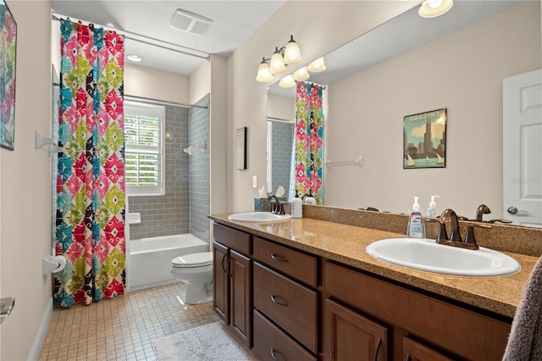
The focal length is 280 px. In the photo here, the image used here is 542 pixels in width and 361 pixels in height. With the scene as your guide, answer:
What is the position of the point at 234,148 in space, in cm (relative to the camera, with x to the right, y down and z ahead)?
(-43, -37, 326)

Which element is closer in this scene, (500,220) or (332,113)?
(500,220)

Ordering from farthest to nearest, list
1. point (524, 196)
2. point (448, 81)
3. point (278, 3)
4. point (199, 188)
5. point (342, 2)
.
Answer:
point (199, 188)
point (278, 3)
point (342, 2)
point (448, 81)
point (524, 196)

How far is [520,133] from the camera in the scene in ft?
3.57

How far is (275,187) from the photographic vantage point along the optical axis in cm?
256

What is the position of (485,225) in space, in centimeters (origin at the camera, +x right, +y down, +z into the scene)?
(88, 19, 115)

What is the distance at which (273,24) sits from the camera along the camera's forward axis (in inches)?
101

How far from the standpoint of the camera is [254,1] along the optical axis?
7.80ft

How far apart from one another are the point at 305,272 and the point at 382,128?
36.7 inches

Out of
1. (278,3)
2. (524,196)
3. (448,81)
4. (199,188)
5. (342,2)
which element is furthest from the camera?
(199,188)

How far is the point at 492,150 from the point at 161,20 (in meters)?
2.77

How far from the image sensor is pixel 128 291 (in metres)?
2.90

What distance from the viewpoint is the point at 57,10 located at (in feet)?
8.15

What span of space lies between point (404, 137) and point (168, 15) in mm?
2309

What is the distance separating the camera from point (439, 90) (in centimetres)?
134

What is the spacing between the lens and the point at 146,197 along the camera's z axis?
3.92m

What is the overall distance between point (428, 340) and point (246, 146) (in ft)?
8.12

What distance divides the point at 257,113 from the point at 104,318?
226cm

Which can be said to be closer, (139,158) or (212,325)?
(212,325)

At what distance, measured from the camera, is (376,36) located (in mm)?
1667

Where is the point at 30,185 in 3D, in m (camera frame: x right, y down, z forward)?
(-1.45, 0.03, 1.70)

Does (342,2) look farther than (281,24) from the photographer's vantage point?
No

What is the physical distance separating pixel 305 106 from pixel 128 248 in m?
2.25
